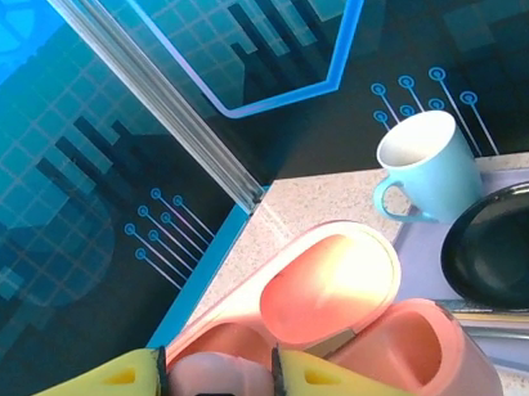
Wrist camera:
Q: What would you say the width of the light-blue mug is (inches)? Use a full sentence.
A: The width across the light-blue mug works out to 3.7 in.
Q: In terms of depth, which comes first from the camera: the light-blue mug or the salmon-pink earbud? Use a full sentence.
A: Depth-wise, of the light-blue mug and the salmon-pink earbud, the nearer is the salmon-pink earbud.
